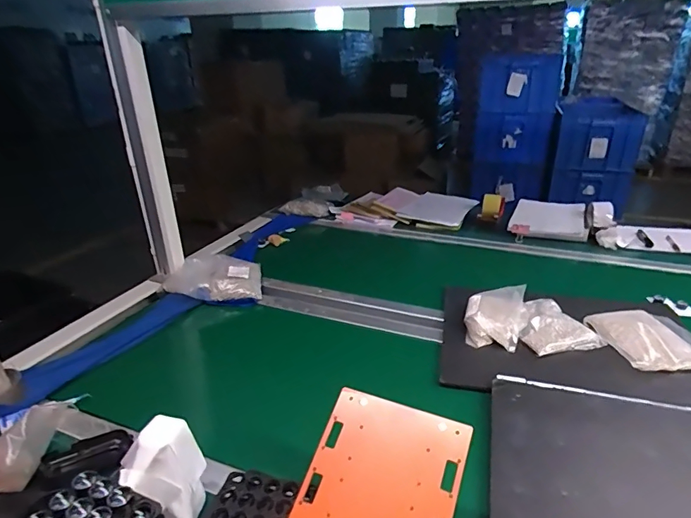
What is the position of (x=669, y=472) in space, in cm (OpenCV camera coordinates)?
(43.0, 28.4, 57.0)

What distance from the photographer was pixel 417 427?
1.617 ft

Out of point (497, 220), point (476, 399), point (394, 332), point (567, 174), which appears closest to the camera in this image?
point (476, 399)

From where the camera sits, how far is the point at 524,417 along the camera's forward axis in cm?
67.0

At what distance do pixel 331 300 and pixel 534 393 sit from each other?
0.481 meters

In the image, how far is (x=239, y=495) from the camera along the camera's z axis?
542 millimetres

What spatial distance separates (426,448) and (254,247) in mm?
947

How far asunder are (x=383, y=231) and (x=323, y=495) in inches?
40.55

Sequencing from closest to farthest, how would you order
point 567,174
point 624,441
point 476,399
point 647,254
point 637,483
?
point 637,483 → point 624,441 → point 476,399 → point 647,254 → point 567,174

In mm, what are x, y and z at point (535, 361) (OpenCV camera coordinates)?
(348, 188, 795)

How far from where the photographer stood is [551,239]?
130.1 cm

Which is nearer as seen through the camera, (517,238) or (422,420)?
(422,420)

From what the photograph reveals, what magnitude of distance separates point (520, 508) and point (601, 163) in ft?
7.247

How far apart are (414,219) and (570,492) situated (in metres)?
0.998

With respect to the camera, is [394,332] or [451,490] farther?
[394,332]

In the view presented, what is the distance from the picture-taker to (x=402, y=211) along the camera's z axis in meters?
1.534

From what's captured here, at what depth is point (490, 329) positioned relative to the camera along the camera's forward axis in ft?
2.793

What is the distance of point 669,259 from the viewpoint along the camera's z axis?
1180 mm

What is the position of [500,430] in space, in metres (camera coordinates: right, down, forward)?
(0.232, 0.256, 0.648)

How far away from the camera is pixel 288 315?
100.3 cm

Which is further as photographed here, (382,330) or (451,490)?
(382,330)

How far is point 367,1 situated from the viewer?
0.738 m

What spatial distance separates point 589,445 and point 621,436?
0.054 meters
